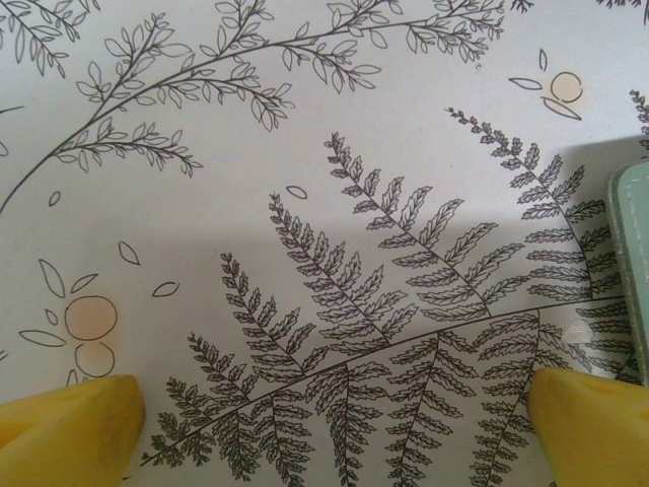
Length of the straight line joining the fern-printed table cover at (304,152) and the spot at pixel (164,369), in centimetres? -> My estimate is 6.2 cm.
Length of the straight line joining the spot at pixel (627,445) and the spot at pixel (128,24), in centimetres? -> My estimate is 13.2 cm.
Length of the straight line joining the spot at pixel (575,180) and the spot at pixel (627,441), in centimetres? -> My estimate is 5.6 cm.
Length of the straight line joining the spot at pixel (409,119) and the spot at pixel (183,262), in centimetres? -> My estimate is 6.3 cm.
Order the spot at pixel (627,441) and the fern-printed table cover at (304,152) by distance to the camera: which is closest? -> The spot at pixel (627,441) is nearer the lens.
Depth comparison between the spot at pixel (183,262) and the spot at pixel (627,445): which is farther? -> It's the spot at pixel (183,262).
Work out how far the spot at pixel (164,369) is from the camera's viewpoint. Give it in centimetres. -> 9.5 cm, roughly.
